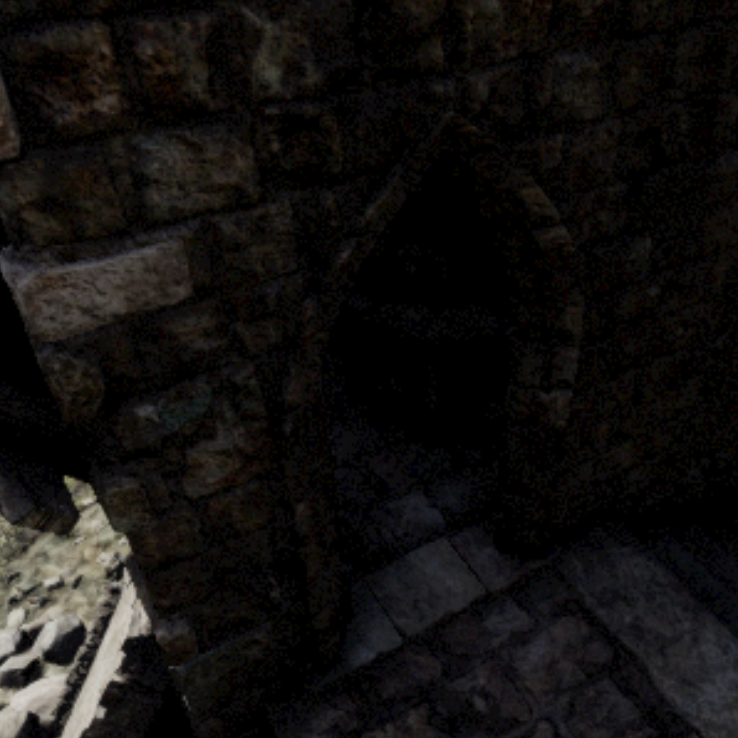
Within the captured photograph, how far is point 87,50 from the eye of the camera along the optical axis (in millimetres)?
3006

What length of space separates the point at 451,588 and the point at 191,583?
98.3 inches

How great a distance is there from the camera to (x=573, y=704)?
5.78 metres

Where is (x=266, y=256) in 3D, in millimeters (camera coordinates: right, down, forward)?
(-453, -520, 3814)

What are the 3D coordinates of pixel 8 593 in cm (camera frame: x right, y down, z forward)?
(-363, 232, 864)

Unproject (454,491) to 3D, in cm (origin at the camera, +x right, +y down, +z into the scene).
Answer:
(85, 118, 750)

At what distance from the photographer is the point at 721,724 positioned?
5520mm

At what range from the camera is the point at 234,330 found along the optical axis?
13.0ft

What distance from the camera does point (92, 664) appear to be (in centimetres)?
699

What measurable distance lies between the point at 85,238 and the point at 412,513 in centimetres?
463

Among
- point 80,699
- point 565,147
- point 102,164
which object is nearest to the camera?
point 102,164

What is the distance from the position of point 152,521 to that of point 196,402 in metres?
0.78

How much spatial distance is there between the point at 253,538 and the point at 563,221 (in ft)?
8.69

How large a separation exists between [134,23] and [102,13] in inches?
4.4

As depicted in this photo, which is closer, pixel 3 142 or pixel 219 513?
pixel 3 142

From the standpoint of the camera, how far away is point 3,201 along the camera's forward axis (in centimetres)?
321

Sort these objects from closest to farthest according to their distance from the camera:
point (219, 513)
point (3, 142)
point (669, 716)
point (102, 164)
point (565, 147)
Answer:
1. point (3, 142)
2. point (102, 164)
3. point (565, 147)
4. point (219, 513)
5. point (669, 716)

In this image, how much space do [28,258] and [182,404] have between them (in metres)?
1.03

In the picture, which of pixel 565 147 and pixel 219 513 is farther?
pixel 219 513

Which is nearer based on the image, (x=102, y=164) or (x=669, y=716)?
(x=102, y=164)

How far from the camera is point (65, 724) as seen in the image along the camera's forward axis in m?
6.93

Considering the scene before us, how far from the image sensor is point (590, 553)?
6755mm

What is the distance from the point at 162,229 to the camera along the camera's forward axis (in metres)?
3.51
